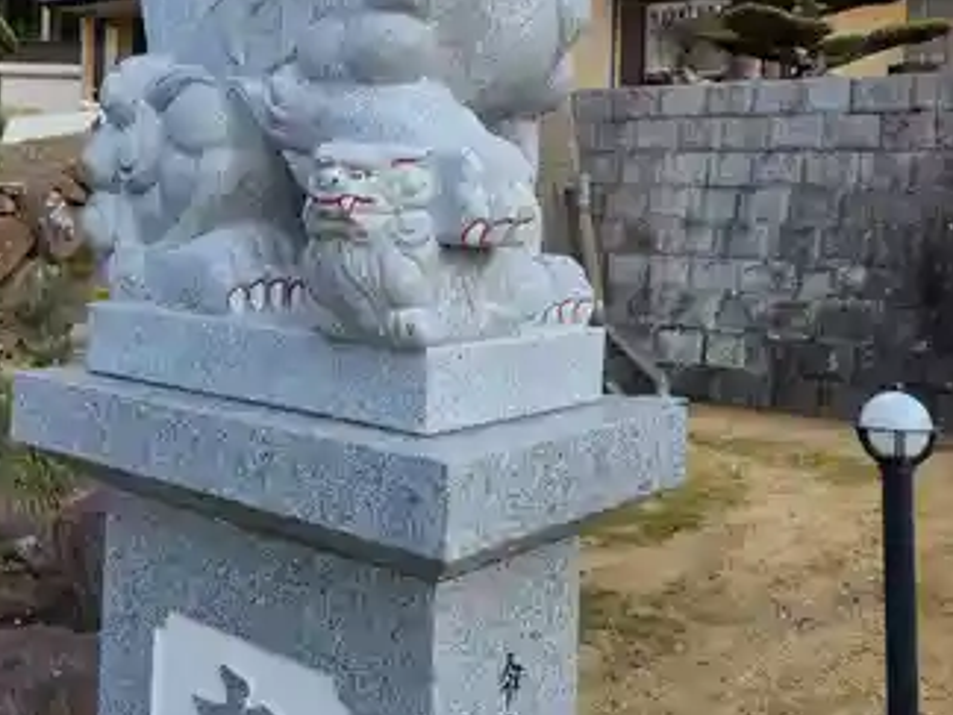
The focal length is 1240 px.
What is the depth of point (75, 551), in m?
3.035
